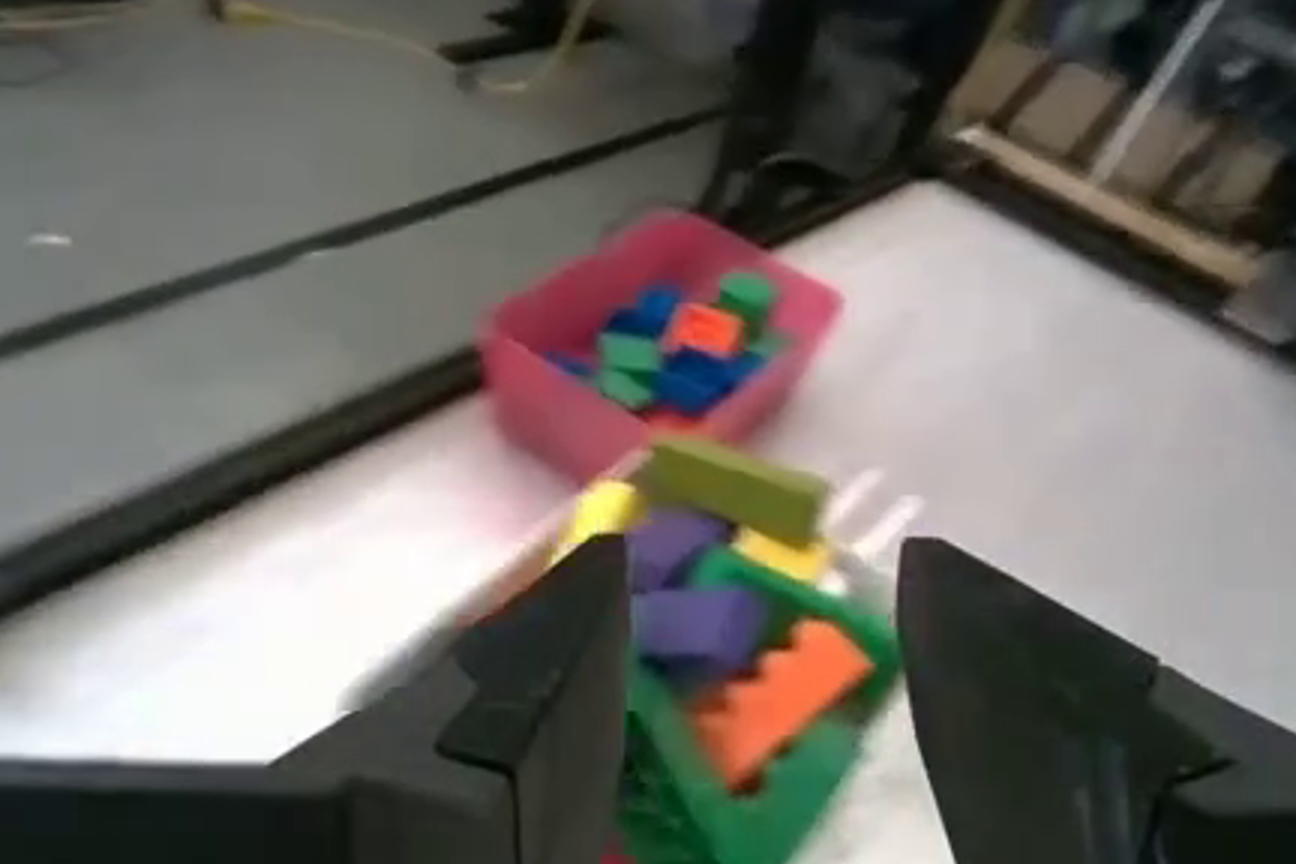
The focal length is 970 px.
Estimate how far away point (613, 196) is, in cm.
240.6
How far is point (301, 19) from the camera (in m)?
2.798
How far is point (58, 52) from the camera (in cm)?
240.6
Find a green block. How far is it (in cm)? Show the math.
Pixel: (697, 475)
Endpoints: (648, 459), (818, 515)
Apparent span = sqrt((818 - 648)**2 + (515 - 459)**2) = 179 px
Physical span ~ 7.3 cm
Depth = focal length * physical span / apparent span = 970 * 7.3 / 179 = 39.6 cm
